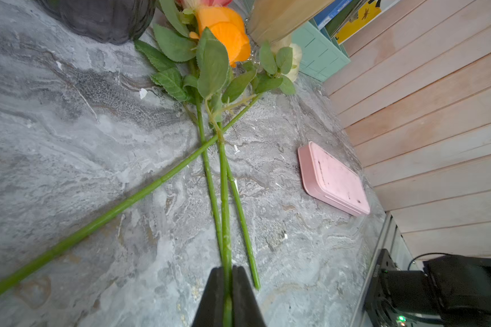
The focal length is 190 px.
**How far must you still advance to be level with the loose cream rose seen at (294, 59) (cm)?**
34.9 centimetres in the pointing direction.

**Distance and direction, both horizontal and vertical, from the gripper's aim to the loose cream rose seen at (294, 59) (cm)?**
12.9 centimetres right and 9.4 centimetres up in the gripper frame.

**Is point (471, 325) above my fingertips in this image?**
No.

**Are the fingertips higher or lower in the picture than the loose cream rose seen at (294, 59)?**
The fingertips are lower in the picture.

